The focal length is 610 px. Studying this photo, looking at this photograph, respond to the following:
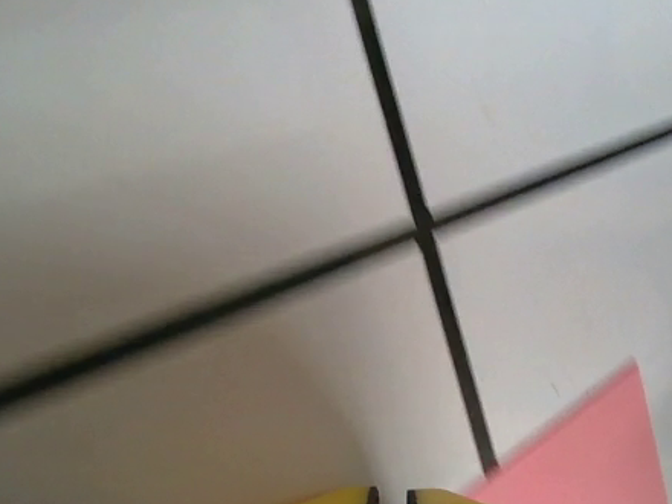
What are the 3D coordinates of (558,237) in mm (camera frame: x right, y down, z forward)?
(45, -3, 120)

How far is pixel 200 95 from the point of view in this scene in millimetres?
84

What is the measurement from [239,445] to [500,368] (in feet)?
0.169

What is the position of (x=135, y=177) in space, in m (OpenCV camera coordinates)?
(-0.025, -0.009, 0.079)

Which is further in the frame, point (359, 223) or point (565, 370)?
point (565, 370)

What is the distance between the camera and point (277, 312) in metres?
0.088

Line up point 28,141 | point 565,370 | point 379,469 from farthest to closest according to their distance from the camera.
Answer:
point 565,370
point 379,469
point 28,141

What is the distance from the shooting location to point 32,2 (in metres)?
0.074

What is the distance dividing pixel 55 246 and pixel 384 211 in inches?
1.88

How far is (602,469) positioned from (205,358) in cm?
9.3

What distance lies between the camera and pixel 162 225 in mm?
80

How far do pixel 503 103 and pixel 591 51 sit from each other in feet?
0.104

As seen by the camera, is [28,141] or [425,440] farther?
[425,440]

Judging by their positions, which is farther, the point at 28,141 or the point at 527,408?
the point at 527,408

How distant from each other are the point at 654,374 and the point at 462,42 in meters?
0.089

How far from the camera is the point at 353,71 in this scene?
9.6 centimetres

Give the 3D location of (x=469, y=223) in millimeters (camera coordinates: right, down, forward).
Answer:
(24, -5, 107)

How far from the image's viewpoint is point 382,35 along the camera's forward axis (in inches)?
3.92

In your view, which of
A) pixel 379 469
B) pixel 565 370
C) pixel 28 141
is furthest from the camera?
pixel 565 370

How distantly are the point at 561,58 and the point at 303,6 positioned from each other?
0.194ft

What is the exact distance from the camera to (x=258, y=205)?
87 mm

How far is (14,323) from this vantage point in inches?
2.79

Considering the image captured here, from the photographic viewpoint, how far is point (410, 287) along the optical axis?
0.100m
